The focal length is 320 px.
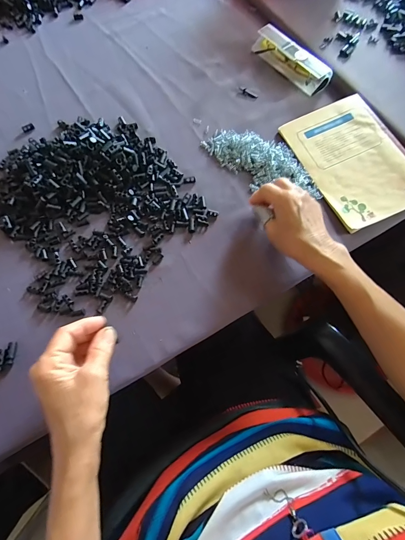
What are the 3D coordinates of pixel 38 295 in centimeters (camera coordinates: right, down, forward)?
(-20.2, 3.1, 39.3)

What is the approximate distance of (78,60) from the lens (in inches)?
22.58

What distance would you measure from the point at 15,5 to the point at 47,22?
0.066 meters

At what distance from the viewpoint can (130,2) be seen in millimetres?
645

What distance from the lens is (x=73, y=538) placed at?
0.252 meters

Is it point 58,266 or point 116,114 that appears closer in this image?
point 58,266

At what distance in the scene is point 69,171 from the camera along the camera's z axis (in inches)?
16.98

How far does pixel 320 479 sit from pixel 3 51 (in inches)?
32.10

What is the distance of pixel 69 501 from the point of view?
0.253 metres

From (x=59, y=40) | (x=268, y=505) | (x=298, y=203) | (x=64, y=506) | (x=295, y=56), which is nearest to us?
(x=64, y=506)

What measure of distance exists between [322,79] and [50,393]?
1.989ft

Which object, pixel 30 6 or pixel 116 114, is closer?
pixel 116 114

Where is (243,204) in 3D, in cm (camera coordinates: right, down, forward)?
(5.8, -9.4, 44.7)

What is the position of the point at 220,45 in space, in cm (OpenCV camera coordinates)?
(3.4, -42.7, 58.9)

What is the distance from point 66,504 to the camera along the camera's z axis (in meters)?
0.252

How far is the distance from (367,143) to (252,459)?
464 mm

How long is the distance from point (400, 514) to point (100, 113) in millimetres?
608

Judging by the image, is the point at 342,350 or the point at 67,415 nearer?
the point at 67,415

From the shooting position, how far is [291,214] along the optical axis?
0.360 meters

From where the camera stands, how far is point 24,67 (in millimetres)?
561

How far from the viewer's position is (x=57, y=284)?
0.398 metres

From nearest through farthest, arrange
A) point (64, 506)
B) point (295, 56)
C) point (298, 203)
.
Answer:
point (64, 506)
point (298, 203)
point (295, 56)

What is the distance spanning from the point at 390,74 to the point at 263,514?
0.686m
